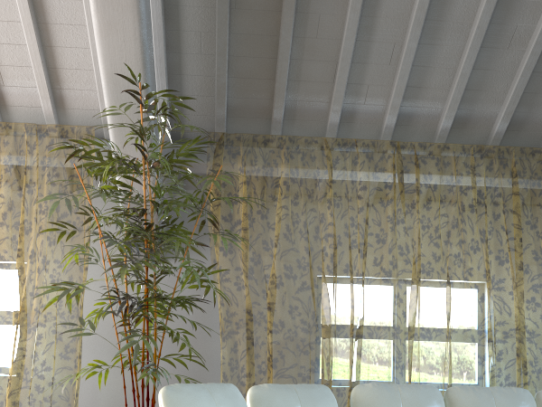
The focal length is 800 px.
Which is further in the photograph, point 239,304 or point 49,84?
point 239,304

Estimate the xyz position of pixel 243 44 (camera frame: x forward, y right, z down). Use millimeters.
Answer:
(5567, -190, -1088)

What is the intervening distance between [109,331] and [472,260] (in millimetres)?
6293

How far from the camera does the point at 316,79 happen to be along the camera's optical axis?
5821 mm

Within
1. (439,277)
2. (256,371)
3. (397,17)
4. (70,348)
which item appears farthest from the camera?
(70,348)

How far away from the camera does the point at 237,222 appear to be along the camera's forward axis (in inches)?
482

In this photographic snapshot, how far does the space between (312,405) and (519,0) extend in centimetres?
303

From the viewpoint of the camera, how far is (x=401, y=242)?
11783 millimetres

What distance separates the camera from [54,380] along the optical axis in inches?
495

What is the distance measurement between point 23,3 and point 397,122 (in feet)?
9.24

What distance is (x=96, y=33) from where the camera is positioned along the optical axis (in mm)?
4755

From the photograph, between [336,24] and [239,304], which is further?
[239,304]

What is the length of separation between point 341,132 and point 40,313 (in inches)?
304

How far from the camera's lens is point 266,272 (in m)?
12.1

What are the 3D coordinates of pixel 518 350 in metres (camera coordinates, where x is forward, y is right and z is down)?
(14.26, 4.45, 2.63)

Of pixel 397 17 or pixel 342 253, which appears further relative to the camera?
pixel 342 253

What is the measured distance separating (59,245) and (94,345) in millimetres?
6847

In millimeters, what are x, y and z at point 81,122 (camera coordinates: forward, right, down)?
(6199, -1456, -620)

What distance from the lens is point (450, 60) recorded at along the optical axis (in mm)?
5668

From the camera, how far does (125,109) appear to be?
4862mm

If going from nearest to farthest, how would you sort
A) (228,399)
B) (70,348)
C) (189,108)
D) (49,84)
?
(228,399) → (189,108) → (49,84) → (70,348)

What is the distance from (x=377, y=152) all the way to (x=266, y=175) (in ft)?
5.58

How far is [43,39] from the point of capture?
5.54 meters
